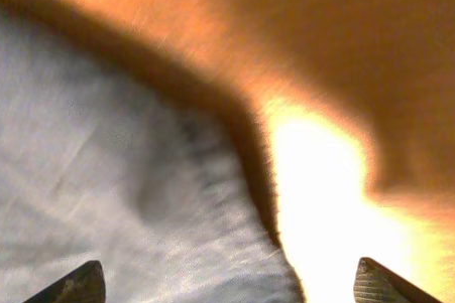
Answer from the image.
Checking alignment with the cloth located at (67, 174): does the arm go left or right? left
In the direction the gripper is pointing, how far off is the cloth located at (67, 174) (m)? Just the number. 0.058
